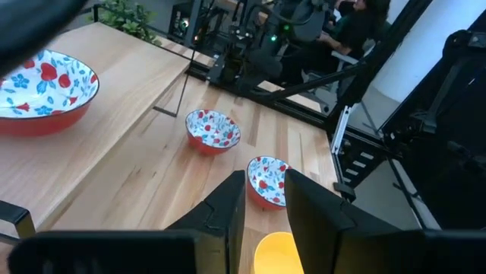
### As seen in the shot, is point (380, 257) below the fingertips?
Yes

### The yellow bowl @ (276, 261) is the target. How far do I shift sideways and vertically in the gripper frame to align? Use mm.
Right: 40 millimetres / down: 268 millimetres

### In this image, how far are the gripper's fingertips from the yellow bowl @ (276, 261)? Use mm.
Roughly 344 millimetres

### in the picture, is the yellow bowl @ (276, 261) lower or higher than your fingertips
Lower

